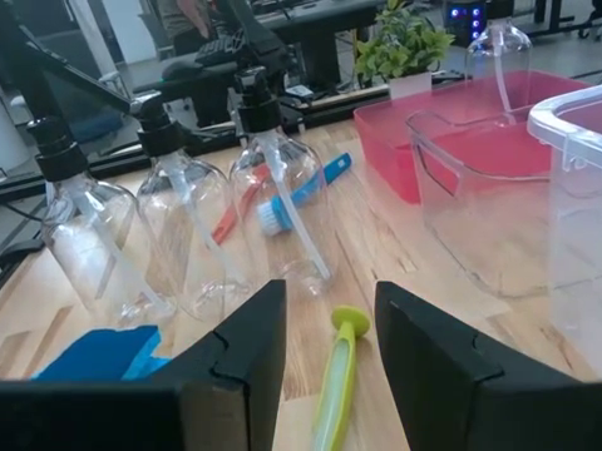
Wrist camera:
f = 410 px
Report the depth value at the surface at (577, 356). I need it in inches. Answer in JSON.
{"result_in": 10.3}
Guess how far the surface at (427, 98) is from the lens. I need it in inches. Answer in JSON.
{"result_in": 23.0}
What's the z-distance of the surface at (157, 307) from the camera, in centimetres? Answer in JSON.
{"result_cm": 34.5}
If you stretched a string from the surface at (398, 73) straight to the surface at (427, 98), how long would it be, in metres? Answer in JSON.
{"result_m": 0.134}
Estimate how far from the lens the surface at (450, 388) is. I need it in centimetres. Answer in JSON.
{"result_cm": 6.6}
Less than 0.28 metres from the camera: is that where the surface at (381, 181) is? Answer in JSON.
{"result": false}
